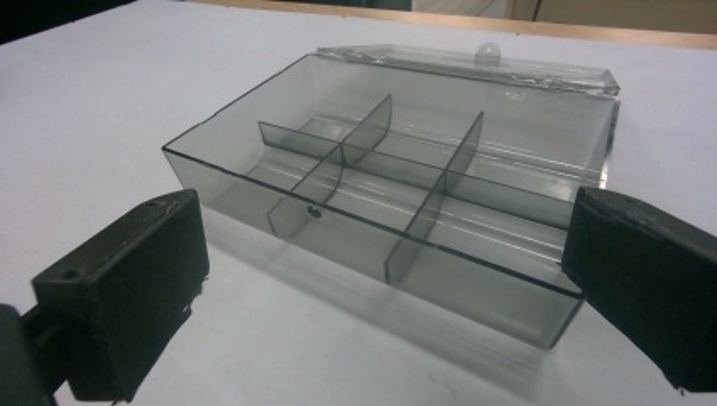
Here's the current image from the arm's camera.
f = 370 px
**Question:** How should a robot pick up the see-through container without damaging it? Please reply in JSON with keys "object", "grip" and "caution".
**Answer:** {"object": "clear divided plastic box", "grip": "hold it gently by its outer walls and keep it level", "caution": "avoid squeezing hard, since thin rigid plastic may crack, and mind the open lid"}

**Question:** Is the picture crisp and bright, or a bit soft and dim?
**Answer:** It is a bit soft and dim, with muted colours and some grain.

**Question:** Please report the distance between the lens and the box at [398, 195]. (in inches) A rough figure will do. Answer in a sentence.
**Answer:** The z-distance from the camera to the box at [398, 195] is 8 inches.

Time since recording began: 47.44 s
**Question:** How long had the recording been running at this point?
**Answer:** The recording had been running for 47.44 s.

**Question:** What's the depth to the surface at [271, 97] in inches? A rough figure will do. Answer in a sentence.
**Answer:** The estimated depth of the surface at [271, 97] from the camera is 9 inches.

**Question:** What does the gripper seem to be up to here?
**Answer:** It seems to be approaching an open container on the table, perhaps to grasp it or work with it.

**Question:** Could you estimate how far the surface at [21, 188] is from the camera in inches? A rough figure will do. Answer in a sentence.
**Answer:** The distance from the camera to the surface at [21, 188] is 9 inches.

